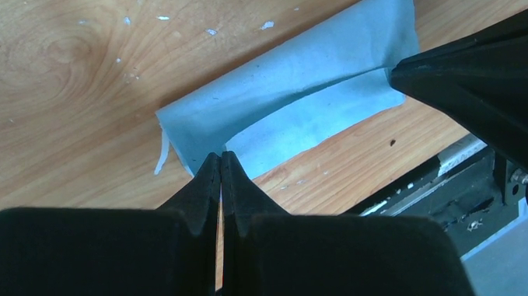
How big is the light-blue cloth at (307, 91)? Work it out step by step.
True size ≈ 13.6 cm
Edge pixels: (181, 160), (416, 33)
Size in pixels = √((416 − 181)² + (160 − 33)²) = 267 px
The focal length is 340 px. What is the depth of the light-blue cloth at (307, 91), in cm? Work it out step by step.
Depth = focal length × true size ÷ size in pixels = 340 × 13.6 ÷ 267 = 17.3 cm
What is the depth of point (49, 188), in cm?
14.7
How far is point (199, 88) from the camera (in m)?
0.151
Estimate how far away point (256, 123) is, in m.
0.164
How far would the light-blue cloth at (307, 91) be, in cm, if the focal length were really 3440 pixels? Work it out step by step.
Depth = focal length × true size ÷ size in pixels = 3440 × 13.6 ÷ 267 = 175.2 cm
